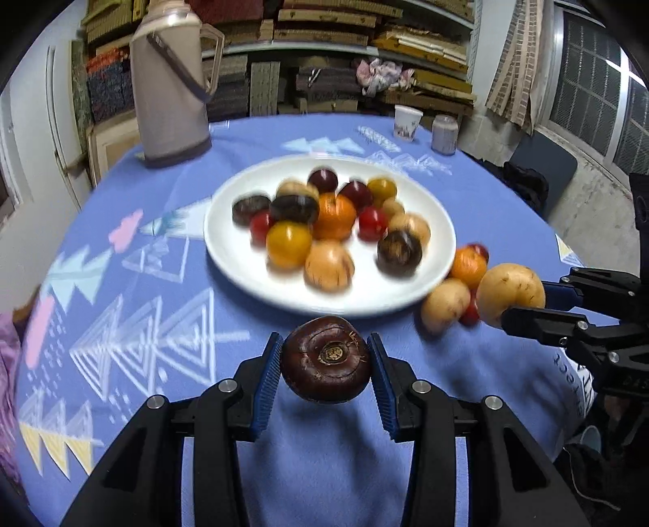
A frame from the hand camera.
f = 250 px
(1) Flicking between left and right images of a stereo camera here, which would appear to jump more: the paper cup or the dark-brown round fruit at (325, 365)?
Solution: the dark-brown round fruit
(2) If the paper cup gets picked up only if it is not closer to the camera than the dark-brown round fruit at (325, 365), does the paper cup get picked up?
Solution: yes
